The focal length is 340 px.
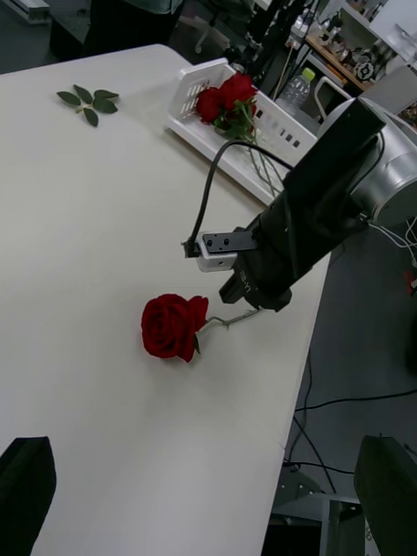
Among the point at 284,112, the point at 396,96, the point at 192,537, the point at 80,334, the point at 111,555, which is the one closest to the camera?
the point at 111,555

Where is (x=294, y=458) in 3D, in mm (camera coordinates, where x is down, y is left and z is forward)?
(739, -358, 1385)

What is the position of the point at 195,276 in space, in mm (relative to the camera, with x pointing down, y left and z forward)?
(-2, 19, 556)

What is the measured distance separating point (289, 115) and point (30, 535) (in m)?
1.047

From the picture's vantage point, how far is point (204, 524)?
36.1cm

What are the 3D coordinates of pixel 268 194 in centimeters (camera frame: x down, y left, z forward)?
(-18.4, -13.4, 74.3)

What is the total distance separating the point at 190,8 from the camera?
11.946 ft

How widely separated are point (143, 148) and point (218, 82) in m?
0.355

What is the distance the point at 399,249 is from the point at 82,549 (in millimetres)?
3255

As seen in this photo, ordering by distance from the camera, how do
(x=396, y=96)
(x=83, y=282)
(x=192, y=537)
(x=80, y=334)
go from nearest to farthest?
(x=192, y=537), (x=80, y=334), (x=83, y=282), (x=396, y=96)

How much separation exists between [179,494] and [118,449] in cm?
8.3

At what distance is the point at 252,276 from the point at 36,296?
0.262 meters

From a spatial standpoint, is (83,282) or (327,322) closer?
(83,282)

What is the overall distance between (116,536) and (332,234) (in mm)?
359

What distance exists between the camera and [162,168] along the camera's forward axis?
67.5 cm

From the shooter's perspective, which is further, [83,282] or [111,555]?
[83,282]

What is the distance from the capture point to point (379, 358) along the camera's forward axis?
1988 mm

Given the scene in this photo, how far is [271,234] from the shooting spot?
37.1 cm

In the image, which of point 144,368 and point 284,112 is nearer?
point 144,368

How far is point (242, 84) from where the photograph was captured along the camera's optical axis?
30.50 inches

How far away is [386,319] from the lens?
88.57 inches

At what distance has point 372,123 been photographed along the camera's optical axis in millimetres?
270

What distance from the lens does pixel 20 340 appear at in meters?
0.376
